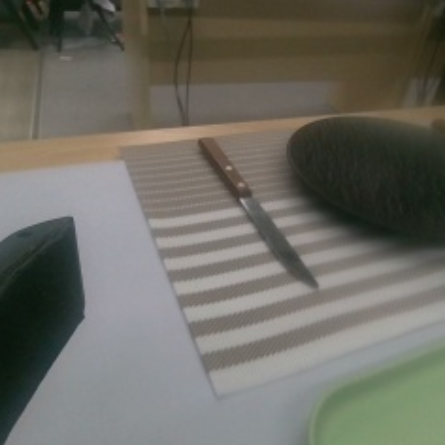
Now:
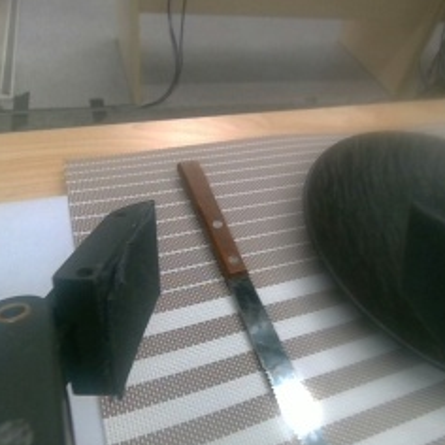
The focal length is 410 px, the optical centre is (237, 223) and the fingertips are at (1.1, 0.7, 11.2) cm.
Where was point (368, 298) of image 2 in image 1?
[334, 195]
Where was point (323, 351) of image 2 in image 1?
[306, 232]
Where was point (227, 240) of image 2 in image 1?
[236, 176]
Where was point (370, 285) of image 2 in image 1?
[336, 191]
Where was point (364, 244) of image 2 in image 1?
[331, 173]
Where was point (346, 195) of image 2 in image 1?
[317, 148]
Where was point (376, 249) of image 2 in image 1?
[338, 175]
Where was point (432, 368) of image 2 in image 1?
[386, 240]
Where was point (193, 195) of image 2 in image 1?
[210, 156]
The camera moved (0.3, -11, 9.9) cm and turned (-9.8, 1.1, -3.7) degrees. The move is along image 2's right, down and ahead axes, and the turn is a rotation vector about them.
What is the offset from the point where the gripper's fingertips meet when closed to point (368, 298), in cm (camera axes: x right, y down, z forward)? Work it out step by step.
Match in image 1: (334, 195)
Lens distortion: small
With the camera's turn undone = (334, 195) rotated by (9.8, -1.1, 3.7) degrees = (332, 130)
Parallax in y = 130 - 298 = -168 px
Pixels from centre = 130 - 223 = -93 px
Depth = (focal length * move down - pixels from centre * move ahead) / parallax = (410 * (-11) - (-93) * 9.9) / (-168) = (-4510 - (-920.7)) / (-168) = -3589.3 / (-168) = 21.4 cm
Right of the camera = (x - centre x) * depth / focal length = (368 - 237) * 21.4 / 410 = 6.8 cm
Down from the camera = (y - centre y) * depth / focal length = (298 - 223) * 21.4 / 410 = 3.9 cm
Offset = (right, down, depth) - fingertips = (6.8, 3.9, 21.4) - (1.1, 0.7, 11.2) = (5.7, 3.2, 10.2) cm
Is that point where the fingertips would close? no
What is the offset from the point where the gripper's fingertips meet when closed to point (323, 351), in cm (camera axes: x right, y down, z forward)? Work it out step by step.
Match in image 1: (306, 232)
Lens distortion: small
With the camera's turn undone = (306, 232) rotated by (9.8, -1.1, 3.7) degrees = (300, 166)
Parallax in y = 166 - 351 = -185 px
Pixels from centre = 166 - 223 = -57 px
Depth = (focal length * move down - pixels from centre * move ahead) / parallax = (410 * (-11) - (-57) * 9.9) / (-185) = (-4510 - (-564.3)) / (-185) = -3945.7 / (-185) = 21.3 cm
Right of the camera = (x - centre x) * depth / focal length = (323 - 237) * 21.3 / 410 = 4.5 cm
Down from the camera = (y - centre y) * depth / focal length = (351 - 223) * 21.3 / 410 = 6.6 cm
Offset = (right, down, depth) - fingertips = (4.5, 6.6, 21.3) - (1.1, 0.7, 11.2) = (3.4, 5.9, 10.1) cm
Is that point where the fingertips would close? no
